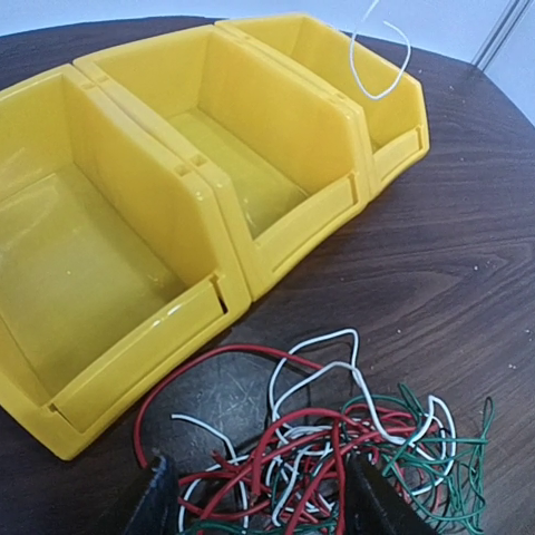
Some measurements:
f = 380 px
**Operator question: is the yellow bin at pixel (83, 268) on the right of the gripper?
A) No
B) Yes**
A) No

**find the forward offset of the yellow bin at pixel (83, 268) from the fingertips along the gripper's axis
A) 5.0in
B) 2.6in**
A) 5.0in

